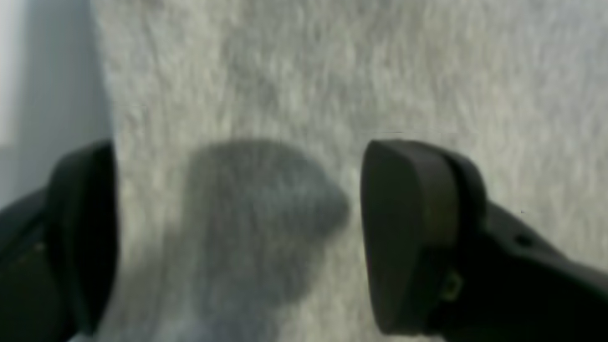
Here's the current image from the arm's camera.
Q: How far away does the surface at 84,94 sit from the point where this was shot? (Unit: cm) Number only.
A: 11.2
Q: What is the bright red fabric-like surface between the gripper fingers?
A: The fabric-like surface between the fingers is grey, not bright red.
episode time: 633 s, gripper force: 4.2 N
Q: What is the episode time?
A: The episode time is 633 s.
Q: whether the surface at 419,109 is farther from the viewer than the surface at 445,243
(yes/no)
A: yes
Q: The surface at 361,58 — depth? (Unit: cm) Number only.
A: 11.1
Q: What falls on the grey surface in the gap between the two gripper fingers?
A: A dark shadow
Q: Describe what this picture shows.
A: A blurry close-up shows a mottled grey, fabric-like surface with dark gripper fingers at the lower left and lower right.
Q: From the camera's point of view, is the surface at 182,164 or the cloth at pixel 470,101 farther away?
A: cloth at pixel 470,101
